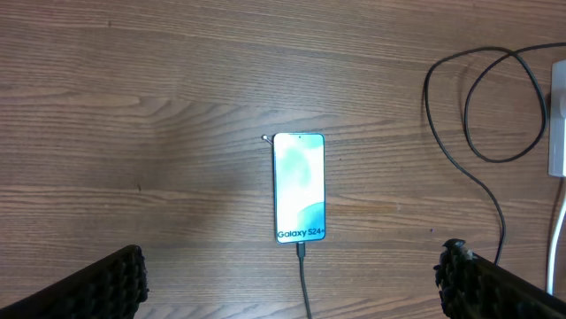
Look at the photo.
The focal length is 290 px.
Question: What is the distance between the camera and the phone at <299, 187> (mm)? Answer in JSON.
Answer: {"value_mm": 415}

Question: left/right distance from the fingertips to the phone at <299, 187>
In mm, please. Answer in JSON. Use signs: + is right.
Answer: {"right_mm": 22}

